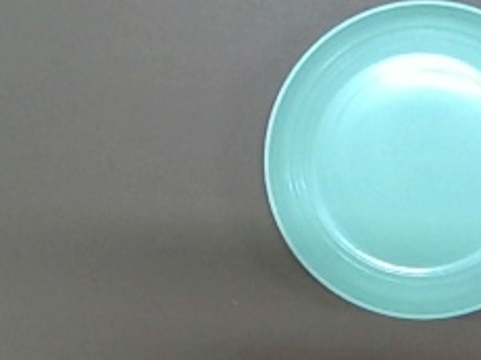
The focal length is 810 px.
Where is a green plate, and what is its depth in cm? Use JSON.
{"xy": [425, 138], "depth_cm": 51.4}
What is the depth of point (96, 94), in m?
0.524
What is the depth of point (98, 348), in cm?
54.8
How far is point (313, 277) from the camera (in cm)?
53.6
